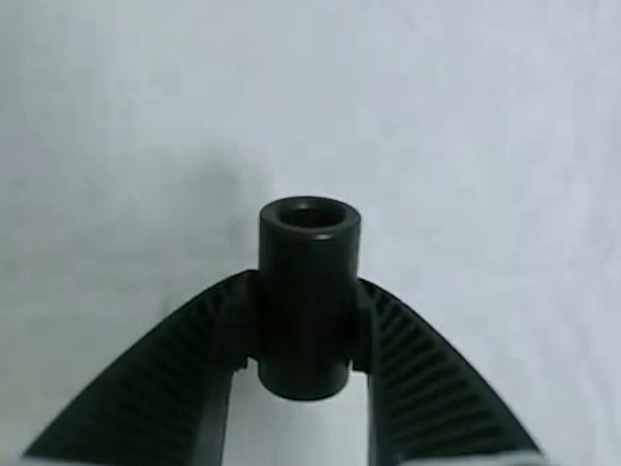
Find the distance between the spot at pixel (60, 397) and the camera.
About 151 mm.
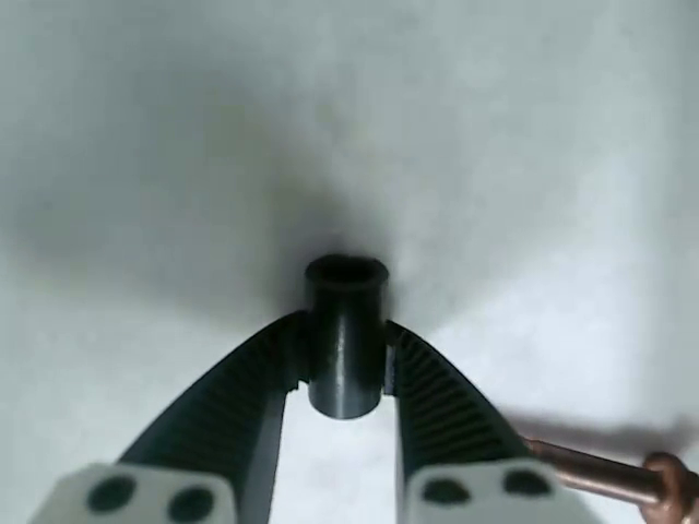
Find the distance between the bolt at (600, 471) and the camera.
About 133 mm.
